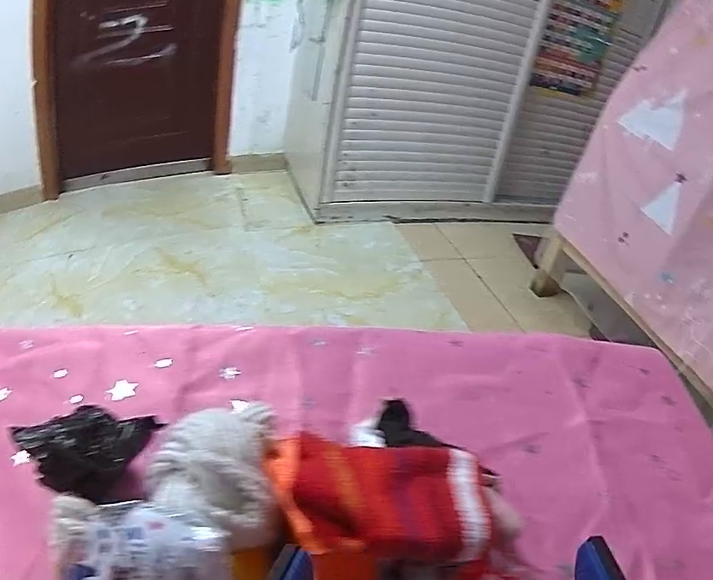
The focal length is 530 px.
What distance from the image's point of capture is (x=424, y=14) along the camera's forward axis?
1.688 metres

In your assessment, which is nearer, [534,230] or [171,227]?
[171,227]

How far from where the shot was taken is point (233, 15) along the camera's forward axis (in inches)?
79.78

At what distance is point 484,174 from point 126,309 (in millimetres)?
1494

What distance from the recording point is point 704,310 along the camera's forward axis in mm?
1191

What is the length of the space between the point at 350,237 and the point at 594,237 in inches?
35.55

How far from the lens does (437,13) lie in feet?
5.559

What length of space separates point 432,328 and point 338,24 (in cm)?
110.8

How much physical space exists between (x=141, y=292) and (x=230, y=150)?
104.3 cm

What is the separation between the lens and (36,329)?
1.047ft

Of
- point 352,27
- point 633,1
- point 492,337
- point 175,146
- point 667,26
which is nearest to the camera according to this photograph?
point 492,337

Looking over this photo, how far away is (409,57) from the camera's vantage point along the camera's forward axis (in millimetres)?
1778

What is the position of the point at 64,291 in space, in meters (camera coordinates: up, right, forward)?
(0.055, -1.004, 1.618)

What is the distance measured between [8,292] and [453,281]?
1.610m

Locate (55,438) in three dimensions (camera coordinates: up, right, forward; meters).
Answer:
(-0.054, -0.132, 0.193)

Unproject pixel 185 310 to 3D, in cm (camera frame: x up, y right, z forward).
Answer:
(-4.4, -52.7, 157.1)

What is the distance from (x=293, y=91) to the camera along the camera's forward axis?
7.365 feet

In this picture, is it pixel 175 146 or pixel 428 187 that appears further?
pixel 175 146

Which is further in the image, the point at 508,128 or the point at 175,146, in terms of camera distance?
the point at 175,146

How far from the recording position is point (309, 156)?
2.086 metres

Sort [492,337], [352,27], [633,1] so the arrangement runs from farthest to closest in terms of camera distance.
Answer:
[633,1]
[352,27]
[492,337]

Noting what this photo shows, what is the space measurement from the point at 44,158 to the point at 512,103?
2.016m

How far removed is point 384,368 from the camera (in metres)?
0.323
